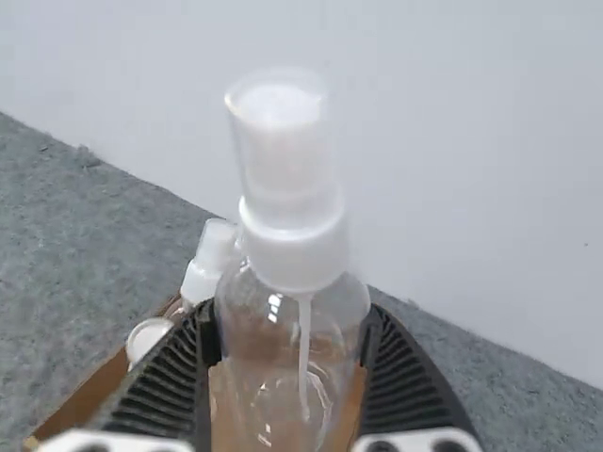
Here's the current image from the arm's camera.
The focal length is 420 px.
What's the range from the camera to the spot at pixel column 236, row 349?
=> About 4.5 inches.
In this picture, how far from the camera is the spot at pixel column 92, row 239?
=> I'd say 15.9 inches.
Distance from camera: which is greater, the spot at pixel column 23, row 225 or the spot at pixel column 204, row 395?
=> The more distant is the spot at pixel column 23, row 225.
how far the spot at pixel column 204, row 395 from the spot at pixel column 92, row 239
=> I'd say 14.3 inches.
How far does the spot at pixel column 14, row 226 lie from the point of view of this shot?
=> Looks like 15.5 inches.
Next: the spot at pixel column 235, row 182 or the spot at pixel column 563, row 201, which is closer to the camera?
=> The spot at pixel column 563, row 201 sits closer.
